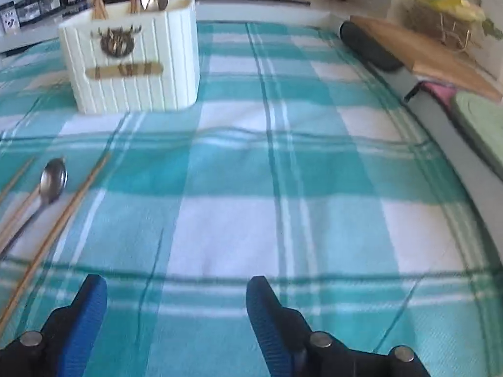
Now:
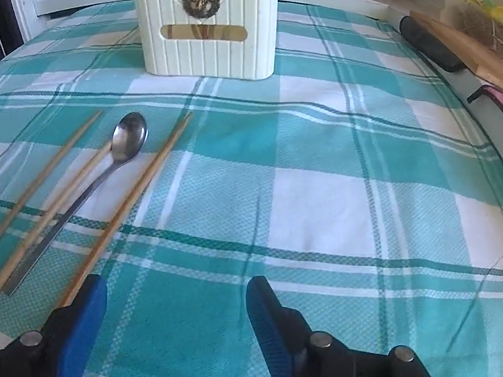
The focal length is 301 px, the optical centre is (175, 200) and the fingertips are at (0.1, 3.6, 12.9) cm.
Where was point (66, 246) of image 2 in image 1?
[1, 281]
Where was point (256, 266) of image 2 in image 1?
[154, 293]
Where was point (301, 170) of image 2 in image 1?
[208, 197]
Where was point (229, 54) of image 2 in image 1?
[149, 89]
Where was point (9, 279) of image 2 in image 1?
out of view
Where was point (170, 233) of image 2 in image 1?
[81, 267]
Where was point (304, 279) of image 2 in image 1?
[201, 302]
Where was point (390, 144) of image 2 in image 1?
[309, 158]
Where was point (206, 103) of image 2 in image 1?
[127, 140]
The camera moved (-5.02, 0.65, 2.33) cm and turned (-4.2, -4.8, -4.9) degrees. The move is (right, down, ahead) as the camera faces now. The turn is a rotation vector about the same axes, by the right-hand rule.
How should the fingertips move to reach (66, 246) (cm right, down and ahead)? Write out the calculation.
Match in image 1: (1, 281)
Lens distortion: too large to triangulate
Depth by eye: about 19.3 cm
Right of the camera: about -7.4 cm
Down from the camera: about 3.1 cm
Offset = (right, down, depth) - fingertips = (-7.4, 3.1, 19.3) - (0.1, 3.6, 12.9) = (-7.5, -0.5, 6.4) cm
Between the fingers? no
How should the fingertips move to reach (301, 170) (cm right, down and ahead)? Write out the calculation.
Match in image 1: (208, 197)
Lens distortion: too large to triangulate
Depth by eye: about 22.0 cm
Right of the camera: about 9.9 cm
Down from the camera: about -2.4 cm
Offset = (right, down, depth) - fingertips = (9.9, -2.4, 22.0) - (0.1, 3.6, 12.9) = (9.8, -6.0, 9.1) cm
Between the fingers? no
